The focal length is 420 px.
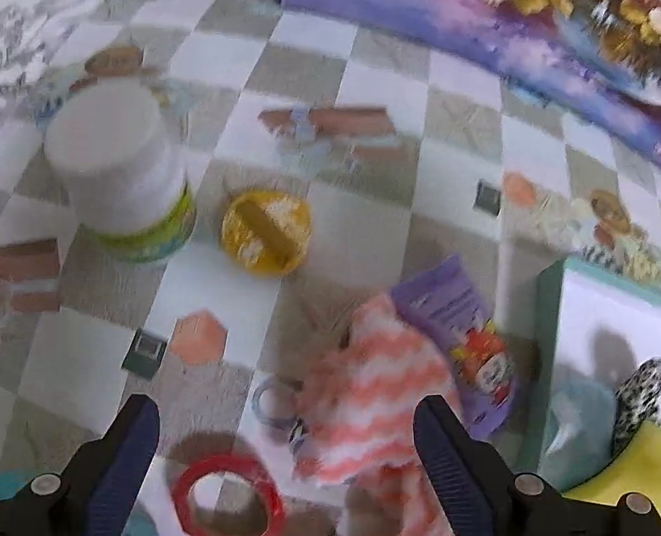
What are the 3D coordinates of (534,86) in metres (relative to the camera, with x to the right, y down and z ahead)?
(0.193, -0.169, 0.329)

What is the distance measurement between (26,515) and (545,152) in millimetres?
376

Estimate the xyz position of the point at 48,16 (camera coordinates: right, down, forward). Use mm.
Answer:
(-271, -262, 290)

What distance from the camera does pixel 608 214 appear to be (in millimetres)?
299

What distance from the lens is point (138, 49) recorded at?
0.926 ft

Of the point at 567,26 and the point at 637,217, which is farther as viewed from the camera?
the point at 637,217

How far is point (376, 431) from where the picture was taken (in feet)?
0.55

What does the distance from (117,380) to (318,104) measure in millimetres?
225

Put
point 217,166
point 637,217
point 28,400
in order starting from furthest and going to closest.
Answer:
point 637,217, point 217,166, point 28,400

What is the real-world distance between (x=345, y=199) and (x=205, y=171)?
0.09m

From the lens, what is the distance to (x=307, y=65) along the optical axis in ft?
0.97

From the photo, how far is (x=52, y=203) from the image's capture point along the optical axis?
0.23 metres

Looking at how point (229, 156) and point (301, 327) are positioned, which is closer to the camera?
point (301, 327)

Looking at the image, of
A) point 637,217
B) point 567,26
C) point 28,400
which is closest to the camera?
point 28,400

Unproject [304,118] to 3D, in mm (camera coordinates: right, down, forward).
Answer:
(-17, -104, 277)

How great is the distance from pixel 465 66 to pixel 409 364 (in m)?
0.29

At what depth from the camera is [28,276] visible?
8.21 inches

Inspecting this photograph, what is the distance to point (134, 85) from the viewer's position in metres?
0.15

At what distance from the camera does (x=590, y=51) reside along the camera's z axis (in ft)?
0.94

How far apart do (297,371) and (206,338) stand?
0.05m

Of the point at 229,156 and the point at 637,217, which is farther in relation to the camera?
the point at 637,217

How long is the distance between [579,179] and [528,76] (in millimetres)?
104

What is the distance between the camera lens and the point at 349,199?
0.26 metres
